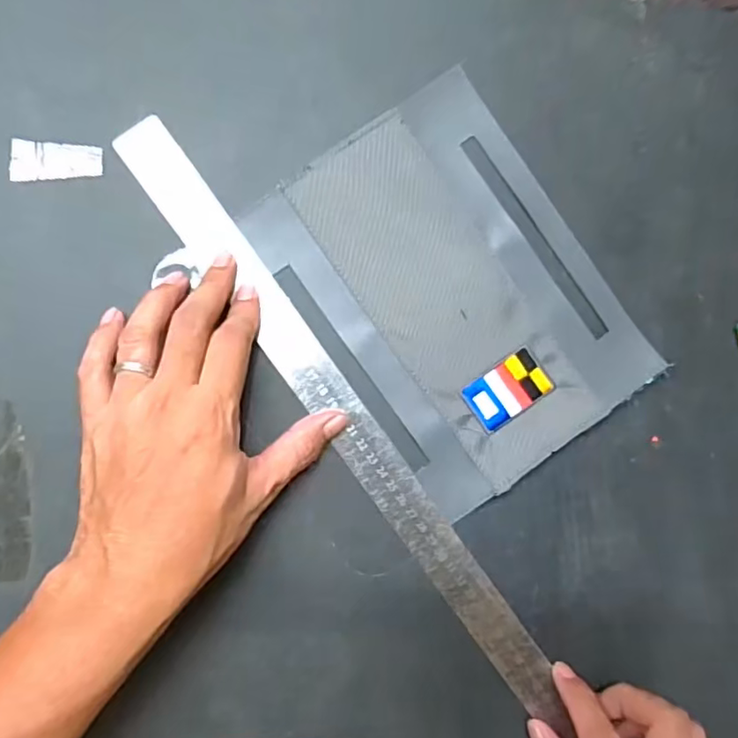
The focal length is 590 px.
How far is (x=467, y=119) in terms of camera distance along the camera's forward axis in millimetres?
353

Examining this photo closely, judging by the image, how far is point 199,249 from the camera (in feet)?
1.124

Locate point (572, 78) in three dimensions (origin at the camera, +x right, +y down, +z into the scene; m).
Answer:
(0.127, -0.180, 0.367)

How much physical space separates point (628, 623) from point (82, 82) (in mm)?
449

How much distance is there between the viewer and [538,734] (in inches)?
13.34

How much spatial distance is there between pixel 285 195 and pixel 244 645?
26.2 cm

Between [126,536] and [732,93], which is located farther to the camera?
[732,93]

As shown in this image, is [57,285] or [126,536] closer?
[126,536]

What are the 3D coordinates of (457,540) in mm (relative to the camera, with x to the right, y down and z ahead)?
(52, 101, 345)

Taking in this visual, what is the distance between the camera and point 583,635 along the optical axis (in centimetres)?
35.4

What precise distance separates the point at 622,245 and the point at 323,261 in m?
0.186

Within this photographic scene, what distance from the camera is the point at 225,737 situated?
1.117 feet

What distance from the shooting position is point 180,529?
0.905 feet

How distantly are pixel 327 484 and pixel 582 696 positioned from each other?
0.187 m

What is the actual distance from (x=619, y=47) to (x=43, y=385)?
399 mm

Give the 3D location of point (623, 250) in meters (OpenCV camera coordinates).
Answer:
(0.159, -0.074, 0.367)

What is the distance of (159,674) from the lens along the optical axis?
0.345 m

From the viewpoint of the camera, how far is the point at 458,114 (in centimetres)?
35.2

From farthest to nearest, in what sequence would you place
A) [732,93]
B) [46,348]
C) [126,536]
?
1. [732,93]
2. [46,348]
3. [126,536]

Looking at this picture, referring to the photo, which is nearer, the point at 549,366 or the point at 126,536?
the point at 126,536

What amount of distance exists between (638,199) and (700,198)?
0.042m

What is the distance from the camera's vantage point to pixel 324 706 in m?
0.338

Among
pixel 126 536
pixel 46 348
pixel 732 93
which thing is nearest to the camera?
pixel 126 536
